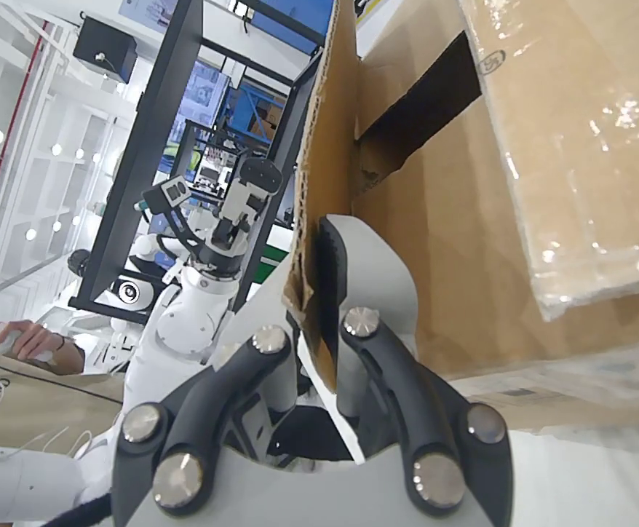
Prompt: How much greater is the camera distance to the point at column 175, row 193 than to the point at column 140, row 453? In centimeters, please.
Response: roughly 37.6 centimeters

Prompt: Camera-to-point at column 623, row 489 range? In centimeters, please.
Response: roughly 19.7 centimeters

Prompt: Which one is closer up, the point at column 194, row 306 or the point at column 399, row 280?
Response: the point at column 399, row 280

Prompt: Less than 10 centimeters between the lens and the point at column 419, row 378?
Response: yes

